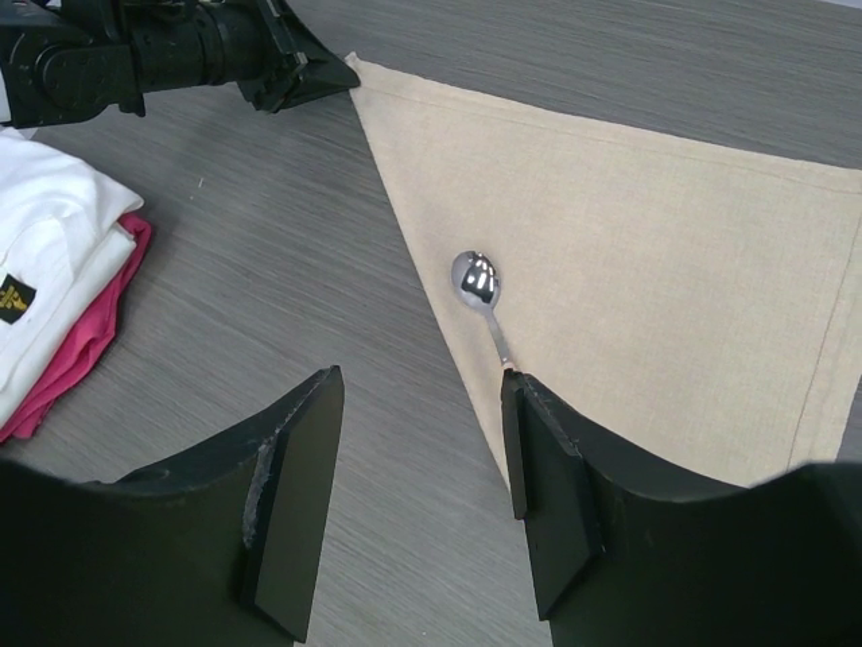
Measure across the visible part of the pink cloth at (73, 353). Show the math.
True size ≈ 22.1 cm
Endpoints: (26, 437), (148, 222)
Apparent size = sqrt((148 - 26)^2 + (437 - 222)^2) = 247 px
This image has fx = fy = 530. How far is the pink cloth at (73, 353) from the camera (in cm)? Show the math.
Depth = focal length * true size / apparent size = 530 * 22.1 / 247 = 47.4 cm
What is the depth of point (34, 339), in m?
0.46
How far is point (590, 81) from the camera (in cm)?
46.4
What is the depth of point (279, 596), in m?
0.09
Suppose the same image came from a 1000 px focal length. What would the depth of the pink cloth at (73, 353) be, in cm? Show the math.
Depth = focal length * true size / apparent size = 1000 * 22.1 / 247 = 89.5 cm
